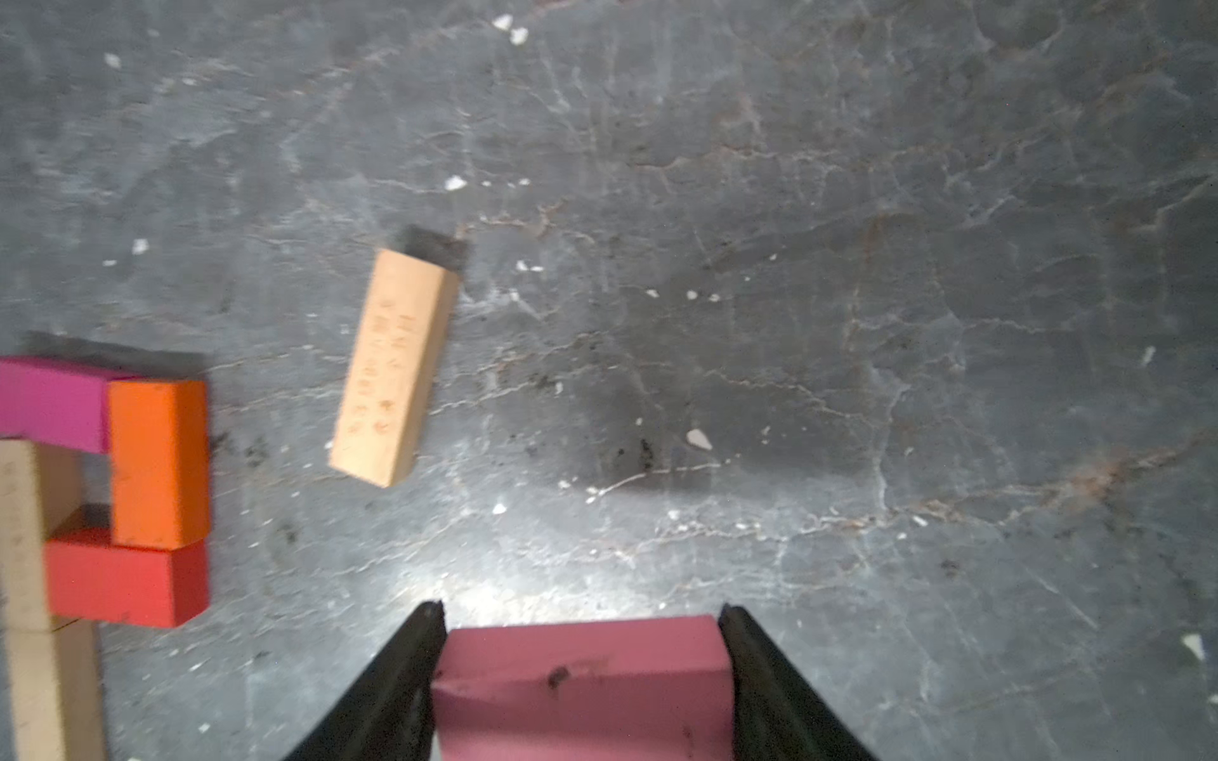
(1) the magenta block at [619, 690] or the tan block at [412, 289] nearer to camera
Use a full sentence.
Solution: Depth-wise, of the magenta block at [619, 690] and the tan block at [412, 289], the nearer is the magenta block.
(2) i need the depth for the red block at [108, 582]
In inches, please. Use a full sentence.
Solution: In this image, the depth of the red block at [108, 582] is roughly 6.5 in.
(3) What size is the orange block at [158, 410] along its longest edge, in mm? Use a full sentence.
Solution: At its longest, the orange block at [158, 410] measures roughly 60 mm.
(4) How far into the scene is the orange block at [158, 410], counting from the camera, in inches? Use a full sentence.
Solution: From where the picture was taken, the orange block at [158, 410] is about 6.2 in away.
